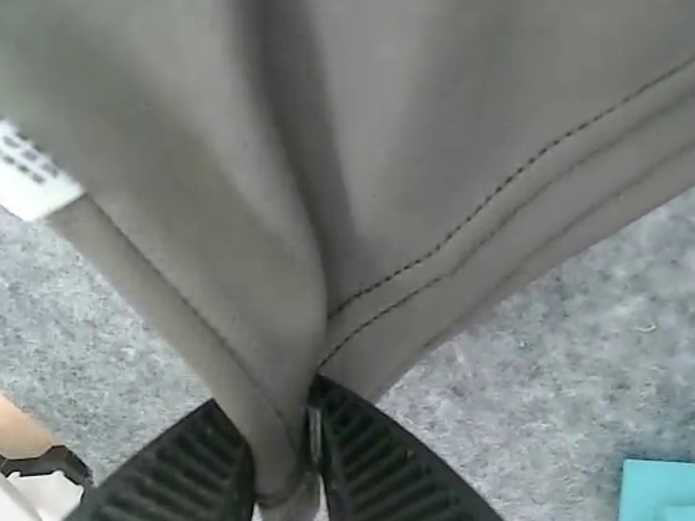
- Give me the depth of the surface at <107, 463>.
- ~18.6 cm
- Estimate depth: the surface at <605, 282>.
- ~14.1 cm
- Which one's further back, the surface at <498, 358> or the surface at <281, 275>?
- the surface at <498, 358>
